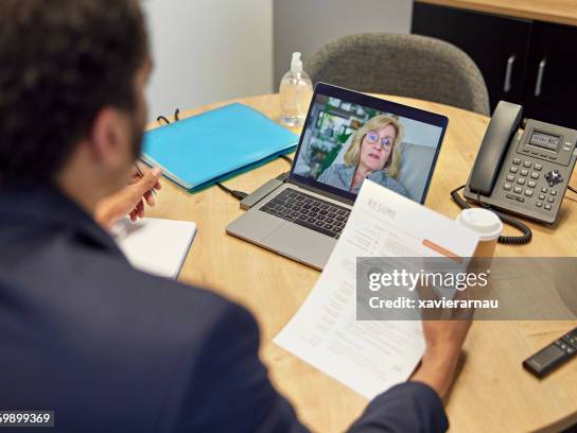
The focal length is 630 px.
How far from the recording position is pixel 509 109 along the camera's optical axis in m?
1.31

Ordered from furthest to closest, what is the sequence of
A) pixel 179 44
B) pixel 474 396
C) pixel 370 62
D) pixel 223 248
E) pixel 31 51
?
pixel 179 44
pixel 370 62
pixel 223 248
pixel 474 396
pixel 31 51

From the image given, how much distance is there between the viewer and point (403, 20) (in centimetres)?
276

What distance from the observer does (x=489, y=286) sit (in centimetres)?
111

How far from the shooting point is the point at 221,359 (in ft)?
1.93

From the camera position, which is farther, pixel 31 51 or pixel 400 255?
pixel 400 255

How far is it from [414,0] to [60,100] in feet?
7.50

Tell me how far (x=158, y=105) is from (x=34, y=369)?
7.09ft

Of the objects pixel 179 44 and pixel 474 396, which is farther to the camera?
pixel 179 44

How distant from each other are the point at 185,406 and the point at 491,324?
63 centimetres

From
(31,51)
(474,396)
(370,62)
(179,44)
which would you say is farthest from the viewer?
(179,44)

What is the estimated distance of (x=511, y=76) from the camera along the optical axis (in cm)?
243

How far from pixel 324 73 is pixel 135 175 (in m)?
0.88

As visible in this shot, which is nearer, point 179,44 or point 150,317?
point 150,317

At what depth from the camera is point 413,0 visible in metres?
2.64

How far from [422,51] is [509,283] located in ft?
3.43

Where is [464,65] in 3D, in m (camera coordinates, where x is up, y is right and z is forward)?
(0.45, 0.52, 1.88)

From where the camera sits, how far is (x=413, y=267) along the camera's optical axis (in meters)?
0.96

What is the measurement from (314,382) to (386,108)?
0.56 metres

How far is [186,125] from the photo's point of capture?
5.25ft

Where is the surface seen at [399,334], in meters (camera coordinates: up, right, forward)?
(-0.18, 0.17, 0.96)

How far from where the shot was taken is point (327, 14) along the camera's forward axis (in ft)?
9.51

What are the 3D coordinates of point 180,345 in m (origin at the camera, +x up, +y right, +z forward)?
(-0.11, -0.09, 0.56)
